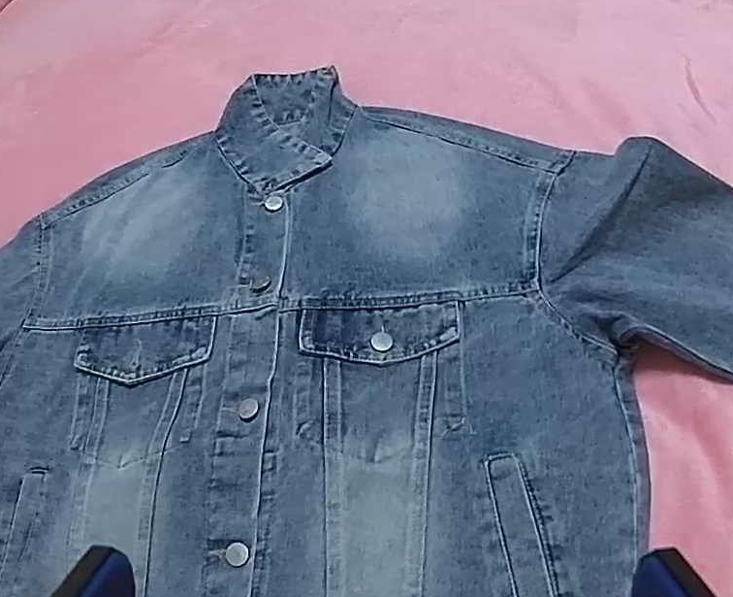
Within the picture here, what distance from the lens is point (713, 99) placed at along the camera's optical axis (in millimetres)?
575

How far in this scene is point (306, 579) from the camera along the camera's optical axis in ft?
1.126

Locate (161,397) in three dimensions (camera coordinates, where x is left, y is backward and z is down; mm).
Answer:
(159, -439, 74)

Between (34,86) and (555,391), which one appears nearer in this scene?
(555,391)

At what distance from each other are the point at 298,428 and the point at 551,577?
19.9 centimetres

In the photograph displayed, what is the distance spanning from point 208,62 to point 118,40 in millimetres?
236

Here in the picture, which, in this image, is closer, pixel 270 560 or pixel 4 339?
pixel 270 560

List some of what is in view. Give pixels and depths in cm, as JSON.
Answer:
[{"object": "pink bed", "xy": [430, 2], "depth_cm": 74.2}, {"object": "denim jacket", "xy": [304, 429], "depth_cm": 40.9}]

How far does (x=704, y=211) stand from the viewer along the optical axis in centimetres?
46.0

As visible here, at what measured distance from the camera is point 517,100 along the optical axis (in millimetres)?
589

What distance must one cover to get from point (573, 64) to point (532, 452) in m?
0.470

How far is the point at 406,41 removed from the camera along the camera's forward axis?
2.237 feet

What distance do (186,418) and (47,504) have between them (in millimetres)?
136

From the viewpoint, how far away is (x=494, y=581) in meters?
0.329

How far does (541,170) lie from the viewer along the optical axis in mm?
521

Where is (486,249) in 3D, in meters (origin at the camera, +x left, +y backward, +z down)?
(-0.097, -0.479, -0.041)

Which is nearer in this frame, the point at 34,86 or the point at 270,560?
the point at 270,560

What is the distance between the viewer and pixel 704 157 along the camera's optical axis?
0.519 m
